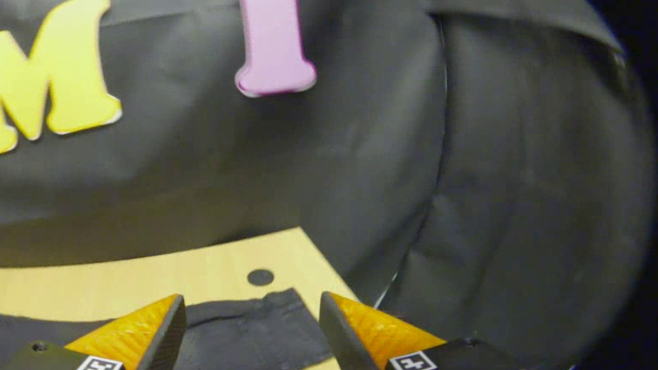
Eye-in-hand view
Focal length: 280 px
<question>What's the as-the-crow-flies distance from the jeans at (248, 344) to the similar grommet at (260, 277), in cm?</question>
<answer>17.4 cm</answer>
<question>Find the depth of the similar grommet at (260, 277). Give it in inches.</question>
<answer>It's 18.9 in away.</answer>
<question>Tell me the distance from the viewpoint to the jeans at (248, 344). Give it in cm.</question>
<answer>It's about 31.9 cm away.</answer>
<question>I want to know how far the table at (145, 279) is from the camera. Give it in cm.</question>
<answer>Estimated at 42.8 cm.</answer>
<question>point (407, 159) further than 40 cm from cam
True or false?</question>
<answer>True</answer>
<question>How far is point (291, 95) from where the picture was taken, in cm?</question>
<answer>It's roughly 52.9 cm from the lens.</answer>
